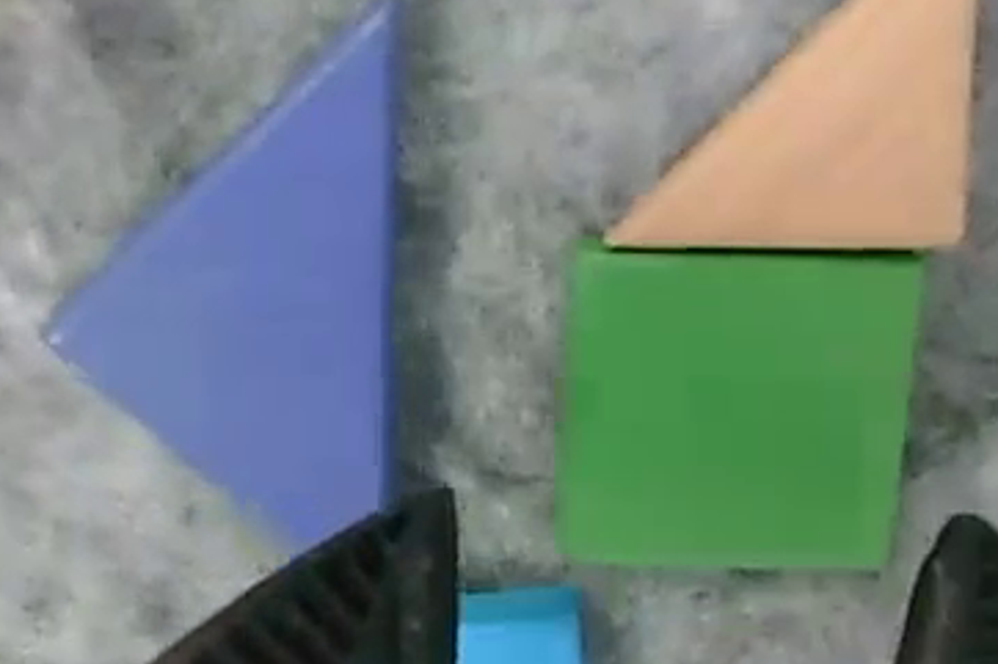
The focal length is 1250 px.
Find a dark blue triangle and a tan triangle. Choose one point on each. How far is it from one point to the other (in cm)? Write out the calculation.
Dark blue triangle: at (268, 290), depth ≈ 12.5 cm
Tan triangle: at (856, 117), depth ≈ 12.1 cm
Offset in the image plane ≈ 6.0 cm
Depth offset = 12.5 − 12.1 = 0.4 cm
Straight-line distance = √(offset in the image plane² + depth offset²) = √(6.0² + 0.4²) = 6.0 cm
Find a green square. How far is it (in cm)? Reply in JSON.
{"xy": [740, 406], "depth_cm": 12.9}
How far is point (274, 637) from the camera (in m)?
0.10
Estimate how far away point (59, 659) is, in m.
0.15
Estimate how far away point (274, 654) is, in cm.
10.1
